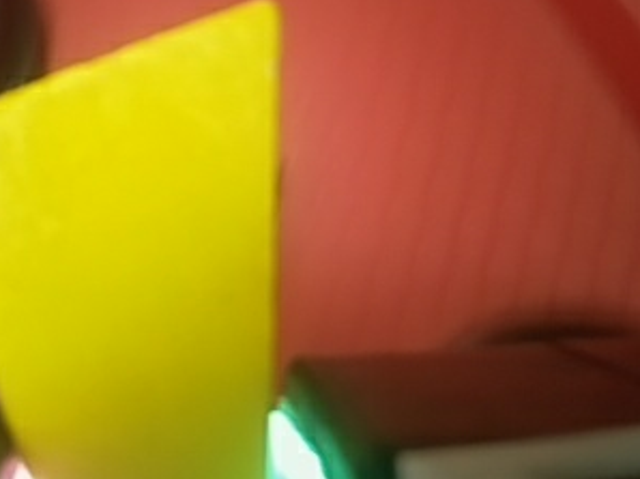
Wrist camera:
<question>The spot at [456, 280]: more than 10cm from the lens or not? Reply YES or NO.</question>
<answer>YES</answer>
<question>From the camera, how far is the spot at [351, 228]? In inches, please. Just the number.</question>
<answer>6.7</answer>
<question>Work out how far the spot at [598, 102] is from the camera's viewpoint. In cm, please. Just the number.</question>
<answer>17.7</answer>
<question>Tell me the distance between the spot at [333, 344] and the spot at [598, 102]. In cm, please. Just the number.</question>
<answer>8.4</answer>
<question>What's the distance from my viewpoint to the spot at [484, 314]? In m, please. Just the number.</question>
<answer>0.174</answer>
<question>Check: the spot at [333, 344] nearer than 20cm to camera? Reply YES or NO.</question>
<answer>YES</answer>
